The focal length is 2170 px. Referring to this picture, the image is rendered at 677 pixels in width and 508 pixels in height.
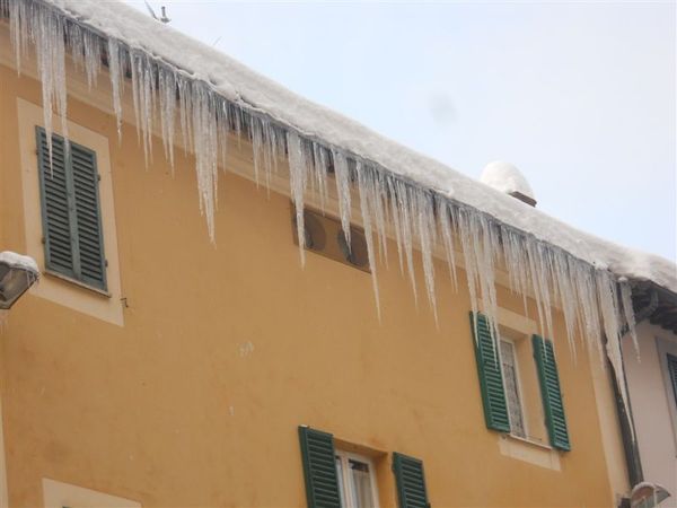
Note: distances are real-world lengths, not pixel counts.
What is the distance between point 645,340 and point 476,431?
3.01 metres

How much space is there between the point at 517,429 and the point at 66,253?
15.4 ft

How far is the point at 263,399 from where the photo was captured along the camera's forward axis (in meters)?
14.3

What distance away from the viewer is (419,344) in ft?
52.3

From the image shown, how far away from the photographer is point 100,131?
46.5 ft

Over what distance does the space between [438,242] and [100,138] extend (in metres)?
3.41

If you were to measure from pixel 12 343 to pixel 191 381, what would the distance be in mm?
1529

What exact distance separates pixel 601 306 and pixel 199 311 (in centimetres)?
447

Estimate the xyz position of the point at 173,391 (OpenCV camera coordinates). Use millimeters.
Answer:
(-1037, 860, 13602)

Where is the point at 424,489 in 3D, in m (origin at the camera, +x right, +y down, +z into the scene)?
(0.60, 1.64, 15.15)

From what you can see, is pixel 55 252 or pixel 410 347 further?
pixel 410 347

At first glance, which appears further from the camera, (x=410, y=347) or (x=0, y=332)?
(x=410, y=347)

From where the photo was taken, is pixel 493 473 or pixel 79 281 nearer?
pixel 79 281

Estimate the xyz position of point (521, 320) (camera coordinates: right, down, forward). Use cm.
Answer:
(145, 52, 1719)

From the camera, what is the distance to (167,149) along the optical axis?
1461cm

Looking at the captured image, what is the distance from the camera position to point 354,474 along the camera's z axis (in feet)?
48.8

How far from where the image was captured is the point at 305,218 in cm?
1557

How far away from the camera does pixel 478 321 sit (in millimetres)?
16656

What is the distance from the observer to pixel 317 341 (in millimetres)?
15016

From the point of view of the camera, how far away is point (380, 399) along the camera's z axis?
1524 cm

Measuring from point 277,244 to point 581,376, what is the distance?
3.51 metres
